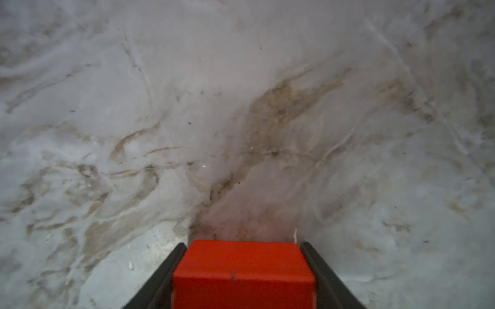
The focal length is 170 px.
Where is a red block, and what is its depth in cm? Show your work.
Position in the image: (245, 275)
Edges: (173, 274), (312, 274)
Size in the image = 312 - 173 = 139 px
Real size: about 5.7 cm
Distance = focal length * real size / size in the image = 170 * 5.7 / 139 = 7.0 cm
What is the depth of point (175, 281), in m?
0.069
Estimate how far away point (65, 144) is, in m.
0.097
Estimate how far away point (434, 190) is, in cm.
9.6
